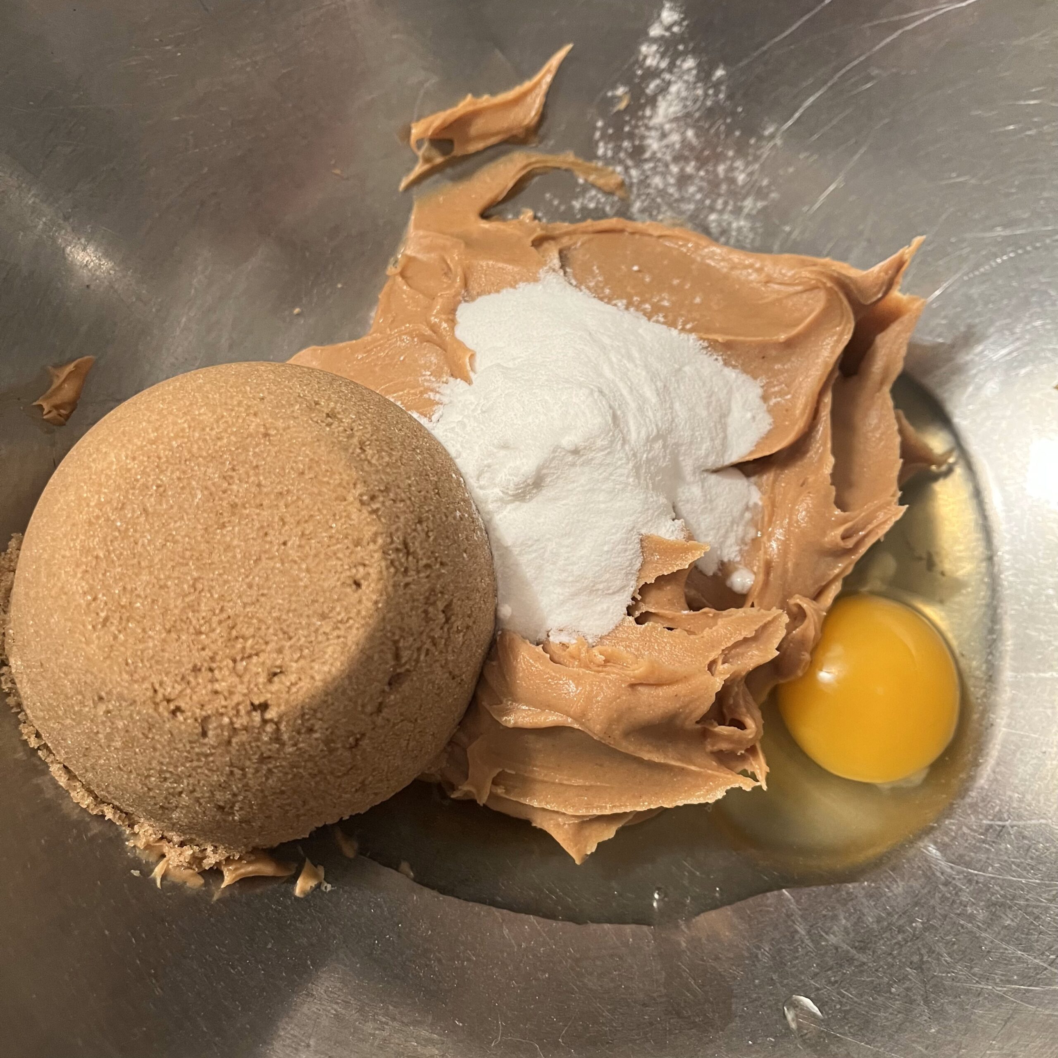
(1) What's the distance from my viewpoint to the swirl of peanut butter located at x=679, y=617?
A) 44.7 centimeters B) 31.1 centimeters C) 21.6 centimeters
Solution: C)
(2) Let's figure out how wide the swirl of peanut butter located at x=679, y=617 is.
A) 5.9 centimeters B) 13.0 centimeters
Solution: B)
